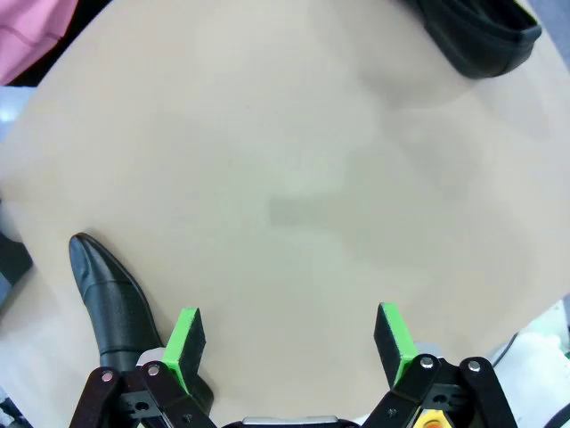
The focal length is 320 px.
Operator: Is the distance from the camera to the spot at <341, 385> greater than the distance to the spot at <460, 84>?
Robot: Yes
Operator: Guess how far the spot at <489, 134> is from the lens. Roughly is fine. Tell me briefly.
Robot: 10 inches or so.
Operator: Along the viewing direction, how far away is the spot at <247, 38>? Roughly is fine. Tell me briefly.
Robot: 11 inches, roughly.
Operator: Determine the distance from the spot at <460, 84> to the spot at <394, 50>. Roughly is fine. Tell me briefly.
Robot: About 3 inches.
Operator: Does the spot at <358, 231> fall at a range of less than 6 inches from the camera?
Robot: No
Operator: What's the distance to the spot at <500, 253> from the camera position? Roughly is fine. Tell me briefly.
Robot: The spot at <500, 253> sits about 11 inches away.
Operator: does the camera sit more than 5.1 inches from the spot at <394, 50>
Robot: Yes
